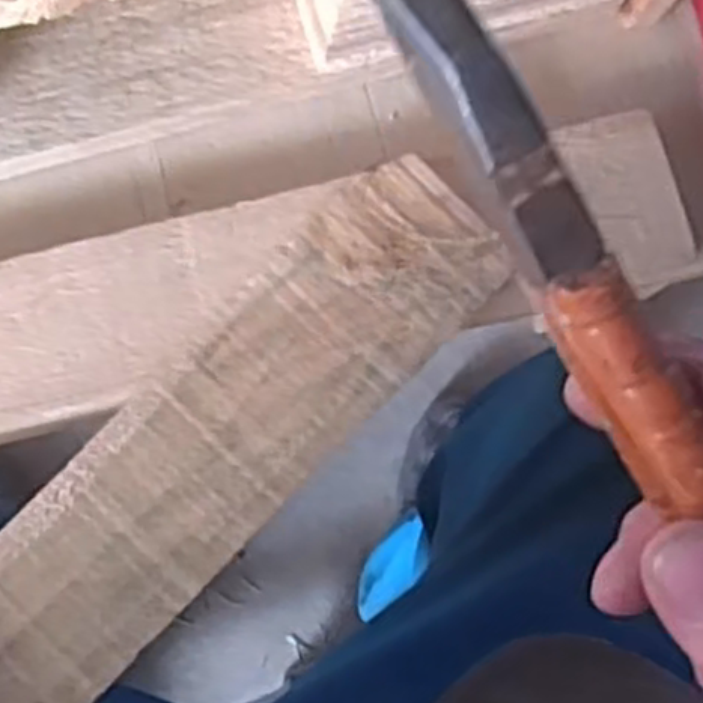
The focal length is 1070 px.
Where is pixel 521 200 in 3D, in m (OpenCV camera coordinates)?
(0.032, -0.029, 0.216)

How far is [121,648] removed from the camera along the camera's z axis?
0.335 m

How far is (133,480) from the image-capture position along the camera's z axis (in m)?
0.344

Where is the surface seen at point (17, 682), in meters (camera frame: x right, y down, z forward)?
(-0.107, 0.107, 0.327)

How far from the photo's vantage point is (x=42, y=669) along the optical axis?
1.081 feet

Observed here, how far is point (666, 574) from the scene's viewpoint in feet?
0.733

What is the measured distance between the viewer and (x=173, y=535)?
345 millimetres

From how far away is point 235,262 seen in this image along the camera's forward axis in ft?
1.237

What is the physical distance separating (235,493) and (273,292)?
68mm

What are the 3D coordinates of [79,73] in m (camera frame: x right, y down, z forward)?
(-0.100, -0.102, 0.384)

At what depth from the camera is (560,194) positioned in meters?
0.218

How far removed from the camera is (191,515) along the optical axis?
0.347 meters

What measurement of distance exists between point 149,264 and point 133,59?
0.258 feet

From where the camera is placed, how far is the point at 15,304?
36.2 centimetres
